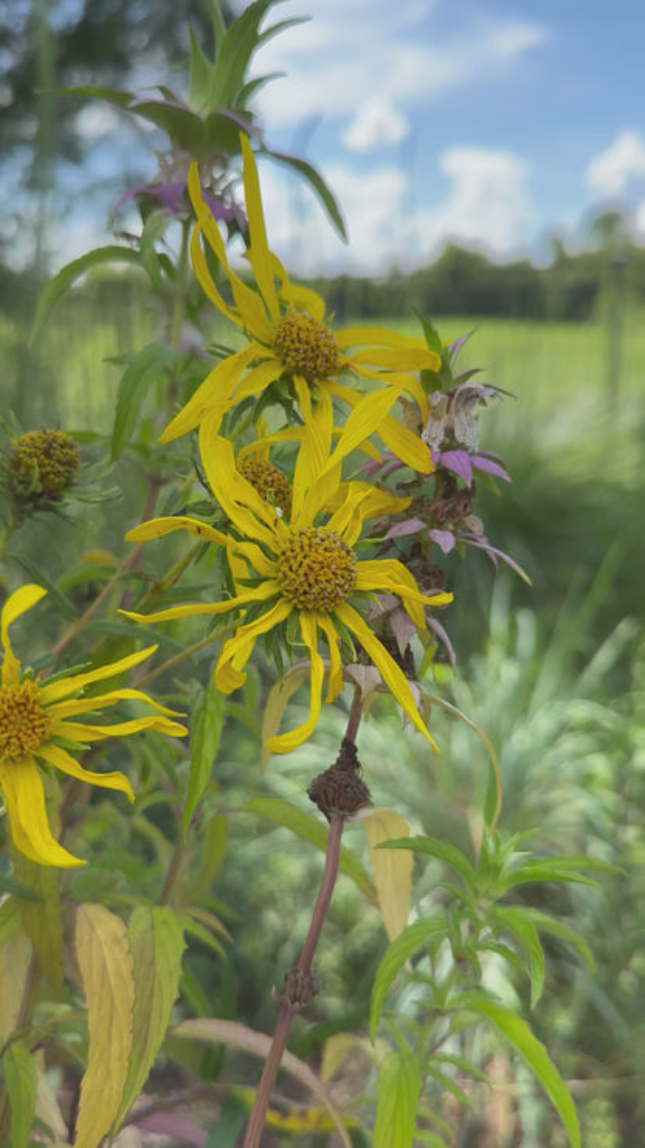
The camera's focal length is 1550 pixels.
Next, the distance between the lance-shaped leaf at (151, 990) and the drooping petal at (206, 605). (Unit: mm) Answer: 94 millimetres.
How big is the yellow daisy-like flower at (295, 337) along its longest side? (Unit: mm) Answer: 69 millimetres.
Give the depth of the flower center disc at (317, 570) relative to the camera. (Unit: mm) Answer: 299 millimetres.
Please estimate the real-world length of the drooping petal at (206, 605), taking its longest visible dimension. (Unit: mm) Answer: 30 millimetres.
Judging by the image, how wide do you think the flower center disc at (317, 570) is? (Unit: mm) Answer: 16 millimetres.
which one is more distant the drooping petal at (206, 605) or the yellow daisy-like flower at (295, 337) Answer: The yellow daisy-like flower.
